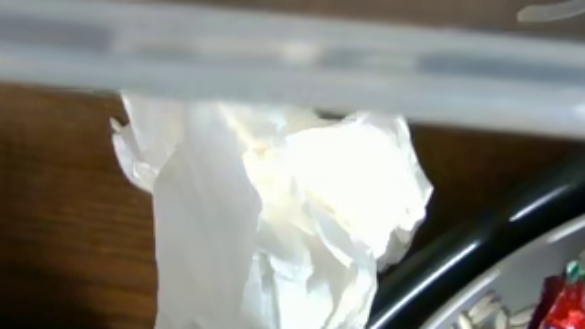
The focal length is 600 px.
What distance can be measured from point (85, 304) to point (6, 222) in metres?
0.026

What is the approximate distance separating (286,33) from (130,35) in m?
0.034

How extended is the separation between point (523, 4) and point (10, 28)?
112 mm

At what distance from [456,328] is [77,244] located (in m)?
0.086

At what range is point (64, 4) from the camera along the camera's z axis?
0.421 feet

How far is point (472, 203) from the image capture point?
0.135m

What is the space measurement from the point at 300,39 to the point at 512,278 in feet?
0.223

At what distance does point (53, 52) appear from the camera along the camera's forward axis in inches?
5.09

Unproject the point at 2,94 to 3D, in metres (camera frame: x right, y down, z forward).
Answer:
(-0.065, -0.016, 0.131)

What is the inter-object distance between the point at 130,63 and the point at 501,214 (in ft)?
0.285

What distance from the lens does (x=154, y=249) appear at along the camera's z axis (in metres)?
0.136

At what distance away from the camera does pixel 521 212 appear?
5.02 inches

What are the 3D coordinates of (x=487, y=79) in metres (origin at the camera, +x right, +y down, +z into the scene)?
(0.042, -0.018, 0.131)

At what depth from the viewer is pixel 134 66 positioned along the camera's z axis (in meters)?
0.130

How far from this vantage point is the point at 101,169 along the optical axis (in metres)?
0.133

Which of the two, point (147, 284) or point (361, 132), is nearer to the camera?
point (361, 132)

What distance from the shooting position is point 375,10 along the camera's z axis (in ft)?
0.425

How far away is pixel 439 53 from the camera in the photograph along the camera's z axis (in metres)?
0.130

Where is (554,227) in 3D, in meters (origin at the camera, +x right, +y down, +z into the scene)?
(0.055, 0.013, 0.127)
